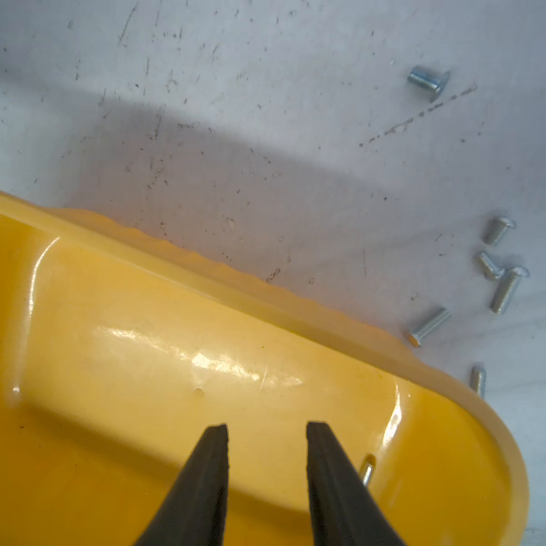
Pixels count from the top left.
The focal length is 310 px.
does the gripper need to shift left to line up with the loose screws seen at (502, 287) Nope
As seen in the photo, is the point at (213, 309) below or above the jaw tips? The point at (213, 309) appears above the jaw tips in the photo.
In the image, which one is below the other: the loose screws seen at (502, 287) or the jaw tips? In the image, the jaw tips are below the loose screws seen at (502, 287).
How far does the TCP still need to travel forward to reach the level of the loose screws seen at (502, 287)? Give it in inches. Still 2.8 inches.
